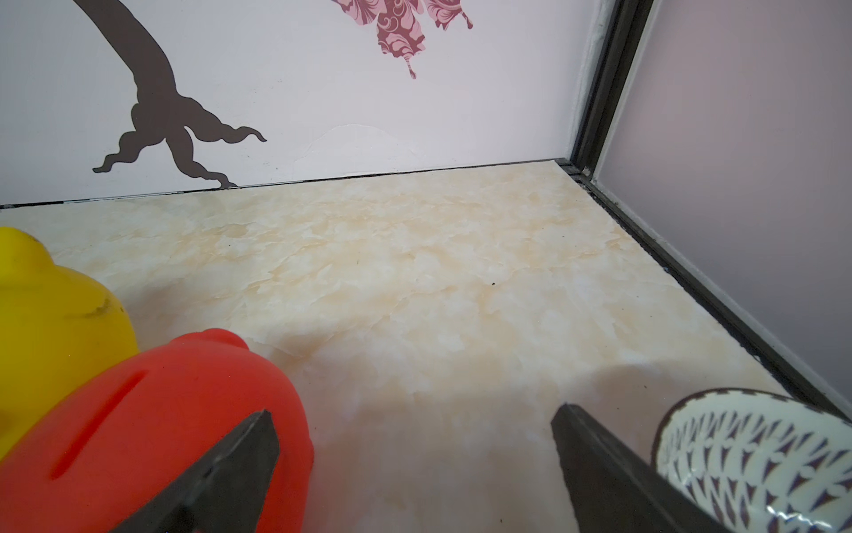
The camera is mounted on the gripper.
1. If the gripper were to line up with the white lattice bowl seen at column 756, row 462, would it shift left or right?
Right.
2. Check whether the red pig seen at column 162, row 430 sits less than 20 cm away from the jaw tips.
Yep.
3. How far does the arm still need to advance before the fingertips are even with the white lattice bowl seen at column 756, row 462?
13 mm.
